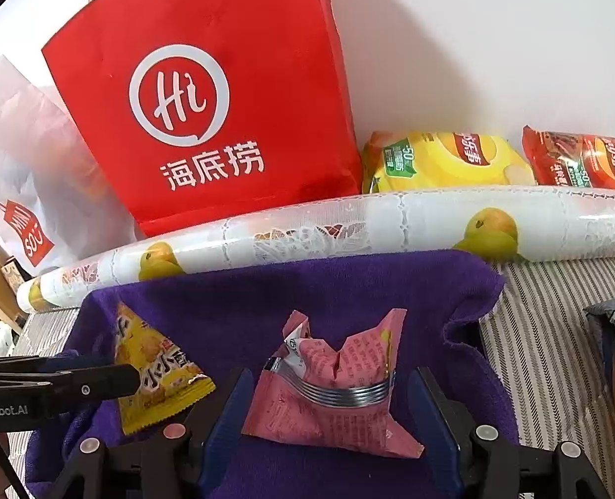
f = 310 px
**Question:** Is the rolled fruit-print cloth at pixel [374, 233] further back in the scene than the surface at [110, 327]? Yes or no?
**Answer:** No

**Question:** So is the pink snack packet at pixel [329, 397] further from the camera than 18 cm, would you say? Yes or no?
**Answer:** No

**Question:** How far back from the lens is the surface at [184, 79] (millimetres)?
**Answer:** 179 mm

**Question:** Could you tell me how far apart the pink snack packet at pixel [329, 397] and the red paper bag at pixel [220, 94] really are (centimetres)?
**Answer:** 19.8 cm

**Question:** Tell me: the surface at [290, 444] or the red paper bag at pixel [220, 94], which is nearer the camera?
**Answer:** The surface at [290, 444]

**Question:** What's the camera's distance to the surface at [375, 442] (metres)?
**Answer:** 0.116 m

